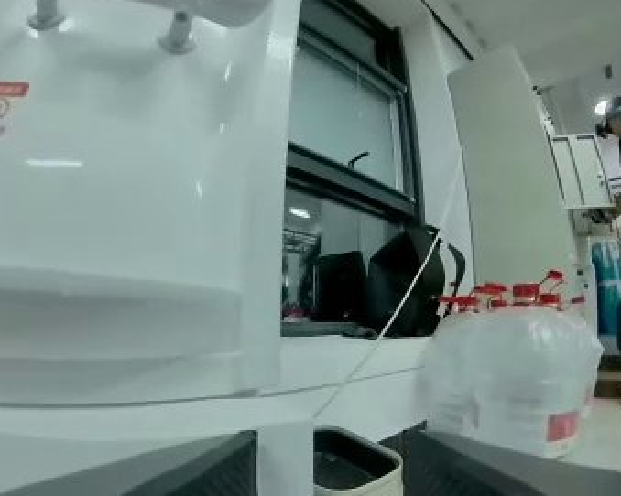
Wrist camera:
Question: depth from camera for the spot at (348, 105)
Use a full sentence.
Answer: From the viewpoint of this photo, the spot at (348, 105) is 138.4 centimeters away.

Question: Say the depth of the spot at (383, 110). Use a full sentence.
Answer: The camera is separated from the spot at (383, 110) by 157.3 centimeters.

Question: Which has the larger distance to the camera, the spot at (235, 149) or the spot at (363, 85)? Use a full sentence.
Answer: Of the spot at (235, 149) and the spot at (363, 85), the one farther from the camera is the spot at (363, 85).

